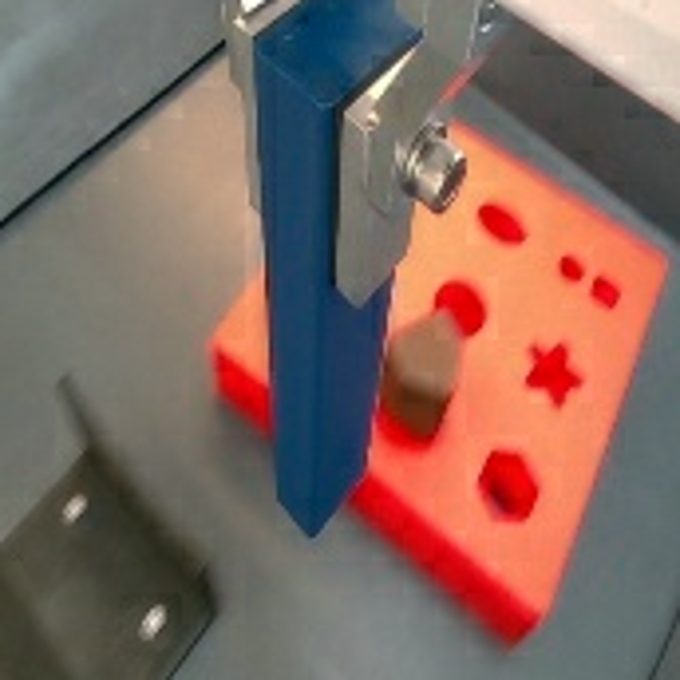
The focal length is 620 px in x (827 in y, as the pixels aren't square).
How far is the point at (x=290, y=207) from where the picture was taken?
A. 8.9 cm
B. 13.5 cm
B.

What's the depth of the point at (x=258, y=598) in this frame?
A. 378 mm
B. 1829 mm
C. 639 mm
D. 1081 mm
A.

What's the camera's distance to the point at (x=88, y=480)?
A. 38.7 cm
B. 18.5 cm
A.

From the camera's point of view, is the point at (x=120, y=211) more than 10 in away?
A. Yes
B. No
A.

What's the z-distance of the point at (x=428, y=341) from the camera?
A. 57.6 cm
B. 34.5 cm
B.

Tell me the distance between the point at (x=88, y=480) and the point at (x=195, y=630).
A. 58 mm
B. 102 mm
B.

